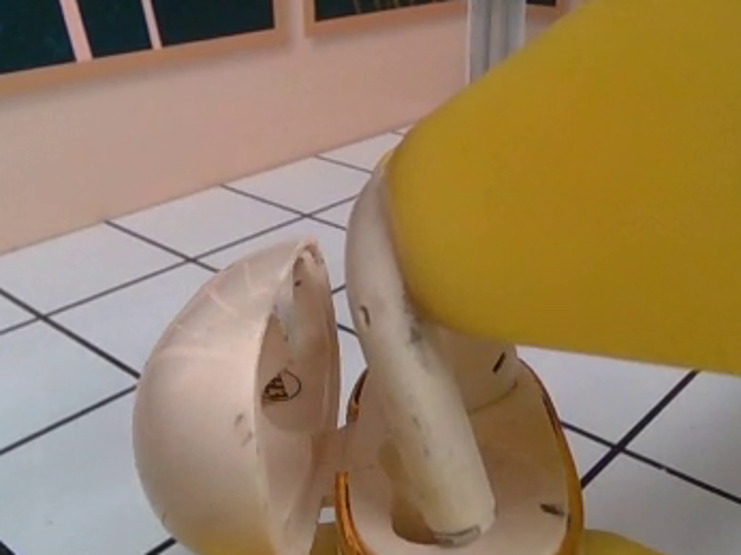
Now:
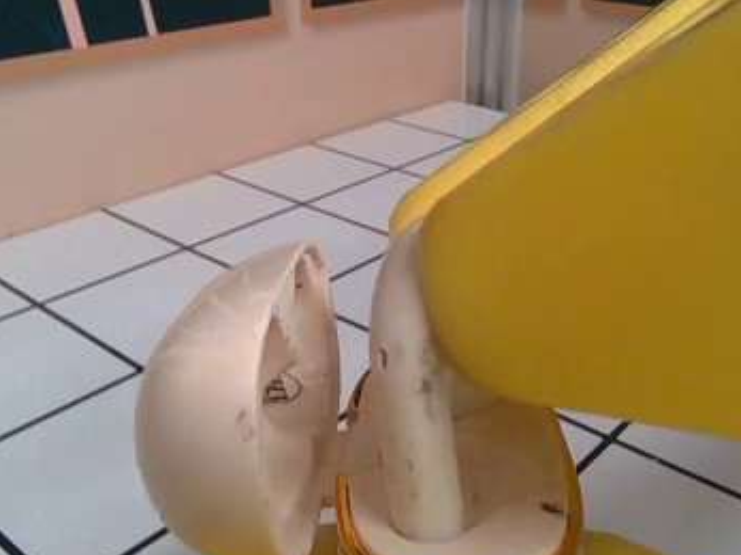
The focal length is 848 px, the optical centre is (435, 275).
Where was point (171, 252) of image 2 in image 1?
[176, 264]
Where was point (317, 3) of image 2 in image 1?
[320, 15]
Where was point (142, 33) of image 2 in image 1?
[146, 45]
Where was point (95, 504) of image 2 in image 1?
[99, 516]
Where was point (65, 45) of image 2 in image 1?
[69, 58]
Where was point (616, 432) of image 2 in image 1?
[624, 441]
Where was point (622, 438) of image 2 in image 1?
[630, 447]
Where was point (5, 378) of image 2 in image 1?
[9, 390]
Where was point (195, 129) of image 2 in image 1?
[199, 141]
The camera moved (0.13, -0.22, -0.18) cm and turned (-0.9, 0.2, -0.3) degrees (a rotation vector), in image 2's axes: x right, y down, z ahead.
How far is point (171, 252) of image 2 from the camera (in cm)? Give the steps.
In image 1: (176, 264)
Lens distortion: small
Corrected for the turn = (176, 264) rotated by (0.9, -0.2, 0.3) degrees = (173, 249)
Shift in y = 249 - 252 = -3 px, too small to triangulate
Estimated depth ≈ 53.0 cm
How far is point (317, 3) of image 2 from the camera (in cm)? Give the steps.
In image 1: (320, 15)
Lens distortion: small
Corrected for the turn = (320, 15) rotated by (0.9, -0.2, 0.3) degrees = (318, 0)
Shift in y = 0 - 3 = -3 px, too small to triangulate
Estimated depth ≈ 69.4 cm
